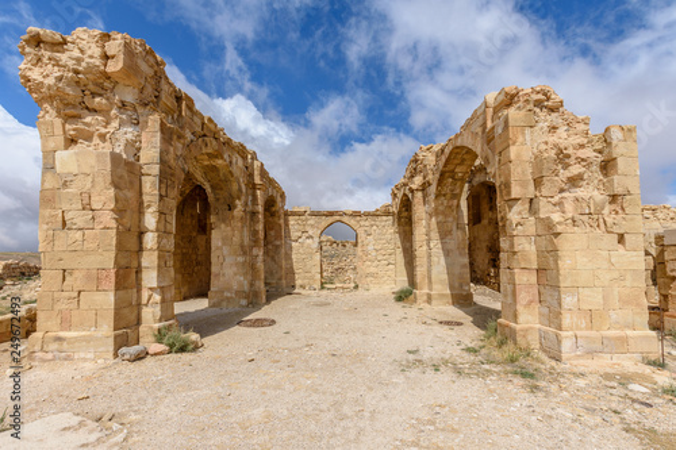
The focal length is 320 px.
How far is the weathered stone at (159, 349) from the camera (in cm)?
483.2
